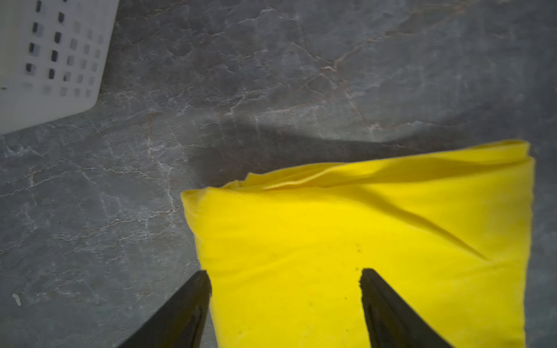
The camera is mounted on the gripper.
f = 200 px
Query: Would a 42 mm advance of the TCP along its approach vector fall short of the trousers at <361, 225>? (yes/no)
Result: yes
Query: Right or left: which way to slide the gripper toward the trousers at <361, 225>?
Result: Right, that's it.
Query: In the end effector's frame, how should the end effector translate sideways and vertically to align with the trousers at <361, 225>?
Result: Move 75 mm right and 33 mm down.
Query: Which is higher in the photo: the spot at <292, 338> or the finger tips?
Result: The finger tips are higher in the photo.
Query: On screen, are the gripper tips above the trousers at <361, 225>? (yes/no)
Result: No.
